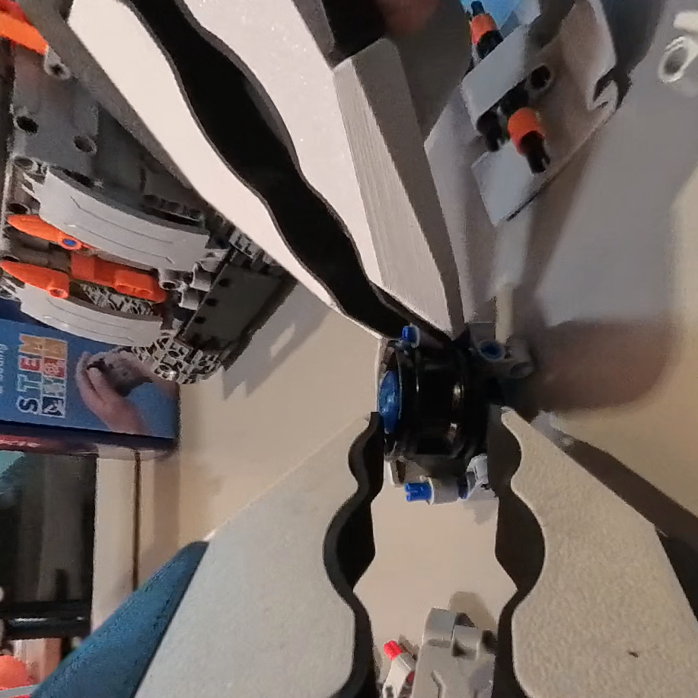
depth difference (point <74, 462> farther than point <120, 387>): 1.063 m
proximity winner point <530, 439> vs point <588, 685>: point <588, 685>
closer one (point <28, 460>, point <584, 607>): point <584, 607>
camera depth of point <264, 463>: 0.297 m
